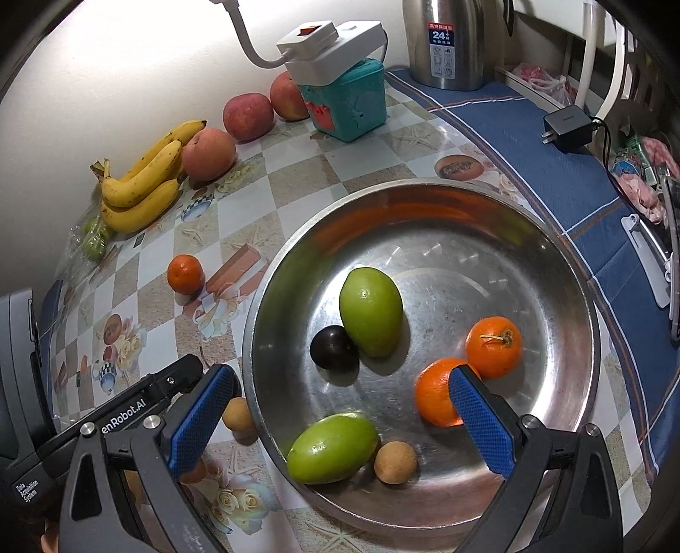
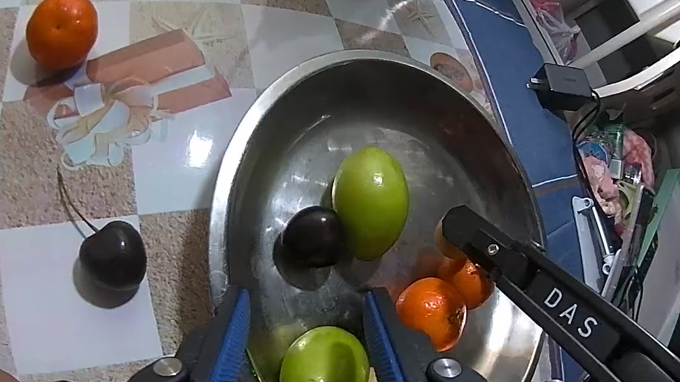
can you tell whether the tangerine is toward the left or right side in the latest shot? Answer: left
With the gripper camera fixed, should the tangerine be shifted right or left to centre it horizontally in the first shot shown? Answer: left
